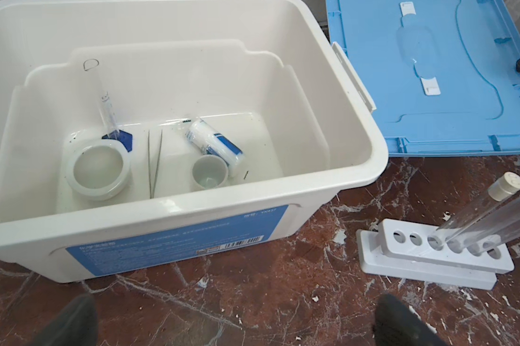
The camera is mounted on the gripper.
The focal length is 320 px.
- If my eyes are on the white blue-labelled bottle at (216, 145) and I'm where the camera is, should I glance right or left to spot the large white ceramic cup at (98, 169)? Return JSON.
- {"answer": "left"}
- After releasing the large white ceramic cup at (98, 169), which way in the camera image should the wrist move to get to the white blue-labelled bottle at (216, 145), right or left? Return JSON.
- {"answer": "right"}
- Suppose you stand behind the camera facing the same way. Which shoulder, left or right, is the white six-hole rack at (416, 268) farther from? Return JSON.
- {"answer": "left"}
